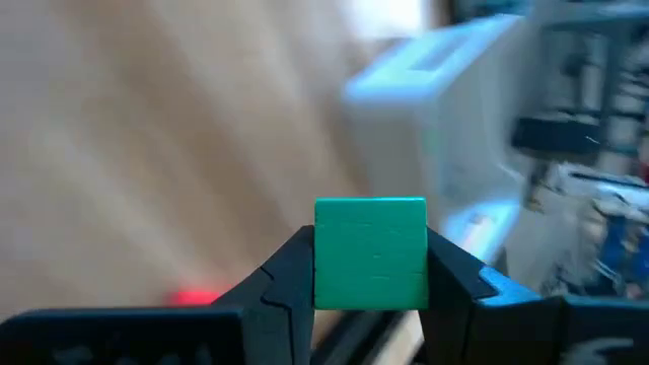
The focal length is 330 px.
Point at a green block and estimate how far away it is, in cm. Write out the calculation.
Pixel: (370, 228)
Opposite edges: (314, 253), (426, 253)
Size in the image = 426 - 314 = 112 px
Actual size ≈ 2.9 cm
Distance = focal length × actual size / size in the image = 330 × 2.9 / 112 = 8.5 cm
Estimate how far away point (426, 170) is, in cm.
21.5
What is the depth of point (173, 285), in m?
0.199
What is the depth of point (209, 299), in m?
0.213
